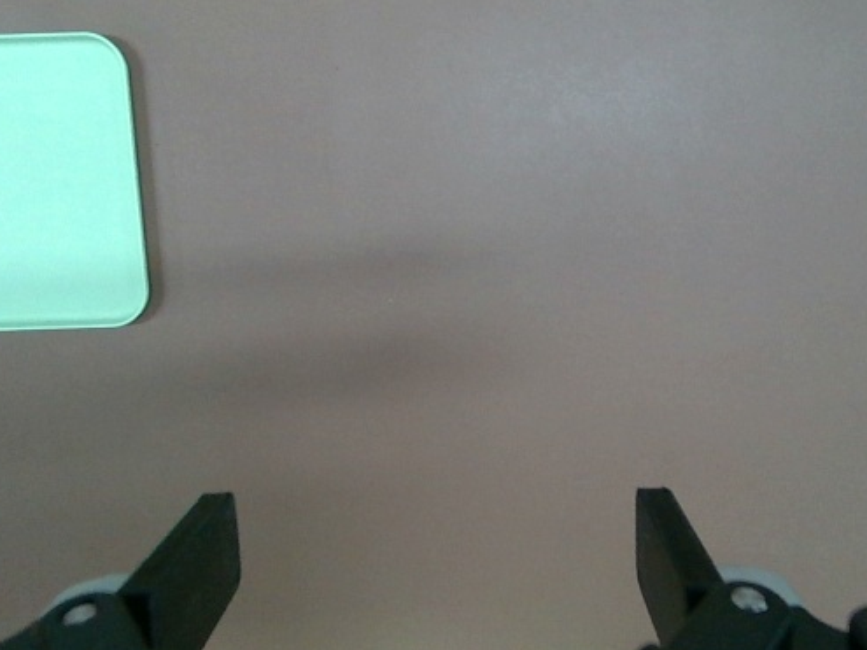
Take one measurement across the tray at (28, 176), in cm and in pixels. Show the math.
Real size ≈ 26.7 cm
Edges: (25, 36), (33, 329)
Size in pixels = √((33 − 25)² + (329 − 36)²) = 293 px
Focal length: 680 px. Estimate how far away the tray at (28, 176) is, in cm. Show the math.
Distance = focal length × real size ÷ size in pixels = 680 × 26.7 ÷ 293 = 62.0 cm
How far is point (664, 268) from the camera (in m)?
0.630
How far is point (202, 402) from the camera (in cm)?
64.7
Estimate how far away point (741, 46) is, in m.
0.602
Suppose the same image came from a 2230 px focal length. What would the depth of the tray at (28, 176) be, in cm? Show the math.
Distance = focal length × real size ÷ size in pixels = 2230 × 26.7 ÷ 293 = 203.2 cm
